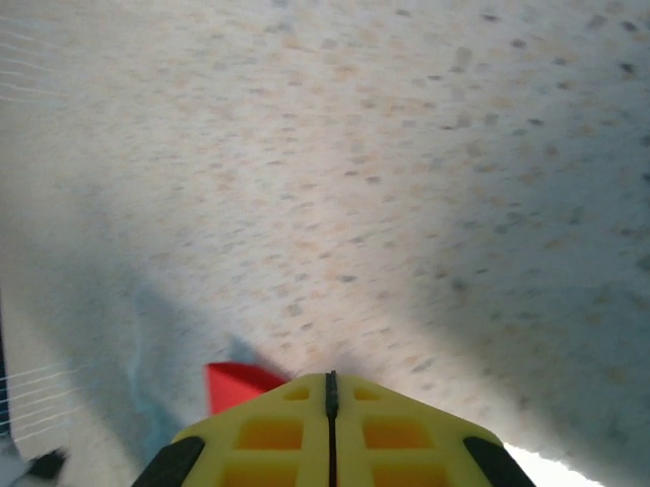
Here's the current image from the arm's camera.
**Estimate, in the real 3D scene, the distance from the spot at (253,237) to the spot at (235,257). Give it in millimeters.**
around 16 mm

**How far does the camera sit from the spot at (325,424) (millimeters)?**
around 66 mm

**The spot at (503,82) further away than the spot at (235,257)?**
no

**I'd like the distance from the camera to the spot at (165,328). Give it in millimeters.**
around 214 mm

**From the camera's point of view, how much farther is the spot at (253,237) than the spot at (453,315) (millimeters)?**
around 53 mm

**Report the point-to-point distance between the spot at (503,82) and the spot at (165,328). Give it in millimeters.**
around 196 mm

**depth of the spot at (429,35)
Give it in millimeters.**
around 100 mm

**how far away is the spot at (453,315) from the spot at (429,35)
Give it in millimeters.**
around 71 mm

